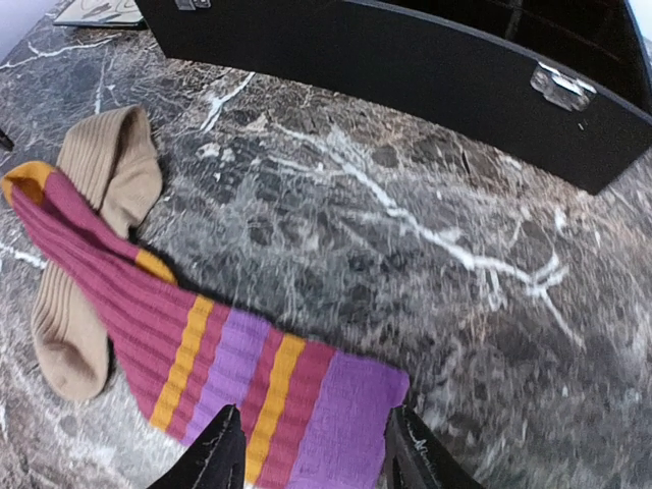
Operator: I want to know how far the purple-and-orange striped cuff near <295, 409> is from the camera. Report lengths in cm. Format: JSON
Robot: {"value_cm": 15.1}
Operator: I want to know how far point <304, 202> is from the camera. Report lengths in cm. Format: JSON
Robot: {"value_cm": 19.4}
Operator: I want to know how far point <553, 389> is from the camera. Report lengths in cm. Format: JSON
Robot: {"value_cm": 14.5}
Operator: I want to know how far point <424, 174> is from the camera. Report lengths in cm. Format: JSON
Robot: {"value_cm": 19.3}
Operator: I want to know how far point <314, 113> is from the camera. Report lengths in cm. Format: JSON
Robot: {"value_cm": 21.5}
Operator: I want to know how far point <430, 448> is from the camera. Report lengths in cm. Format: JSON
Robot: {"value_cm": 6.8}
